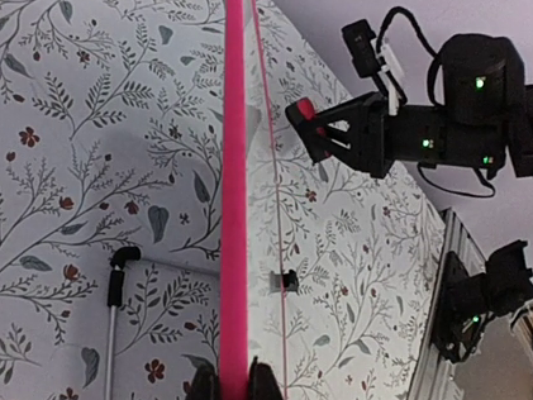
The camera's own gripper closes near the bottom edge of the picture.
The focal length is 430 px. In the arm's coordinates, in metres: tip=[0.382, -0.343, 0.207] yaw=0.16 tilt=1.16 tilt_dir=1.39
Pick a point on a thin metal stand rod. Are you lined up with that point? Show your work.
Thin metal stand rod: pixel (109, 384)
Going straight down, the gripper lands at: (233, 381)
Offset right in the picture ≈ 0.048 m (measured in the arm's xy plane; from this camera angle, the point appears left of the landing spot)
Offset up in the picture ≈ 0.013 m
Picture right, in the arm's axes = (cos(yaw), sin(yaw)) = (cos(0.16), sin(0.16)) = (0.987, 0.159)
Picture up, in the arm's axes = (-sin(yaw), cos(yaw)) = (-0.159, 0.987)
Move = offset right · picture right + offset up · picture up = 0.048 · (0.987, 0.159) + 0.013 · (-0.159, 0.987) = (0.045, 0.020) m
Target = tip + move = (0.382, -0.343) + (0.045, 0.020) = (0.427, -0.323) m
Length of the move = √(0.045² + 0.020²) = 0.049 m
Lined up (within 0.02 m)? 0.049 ≥ 0.02, so no
